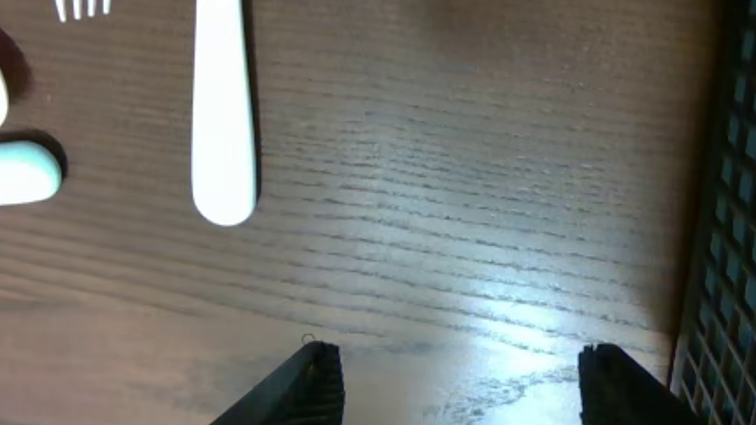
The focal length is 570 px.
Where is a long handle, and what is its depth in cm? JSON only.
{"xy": [225, 190], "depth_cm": 19.9}
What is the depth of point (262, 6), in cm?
18.4
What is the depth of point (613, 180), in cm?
19.8
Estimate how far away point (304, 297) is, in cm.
21.7
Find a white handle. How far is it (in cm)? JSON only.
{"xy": [2, 172], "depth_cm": 19.8}
